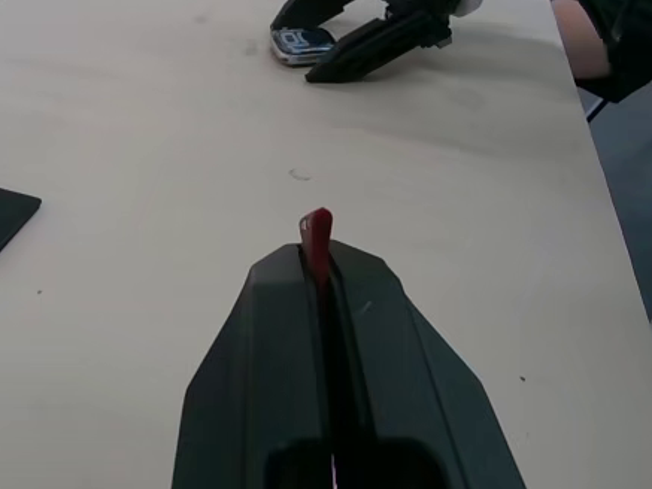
Which one is closer up, the spot at pixel <484, 67> or the dark red strap at pixel <314, 230>?
A: the spot at pixel <484, 67> B: the dark red strap at pixel <314, 230>
Answer: B: the dark red strap at pixel <314, 230>
Find out if the spot at pixel <330, 102> is farther than 60 centimeters from the camera
A: Yes B: No
Answer: B: No
What is the direct line distance between the spot at pixel <196, 260> and the dark red strap at pixel <314, 230>?
A: 16.2 centimeters B: 8.7 centimeters
Answer: A: 16.2 centimeters
The spot at pixel <285, 254> closer than 12 centimeters to the lens?
A: Yes B: No
Answer: A: Yes
does the camera sit more than 54 centimeters from the spot at pixel <448, 164>
A: Yes B: No
Answer: B: No
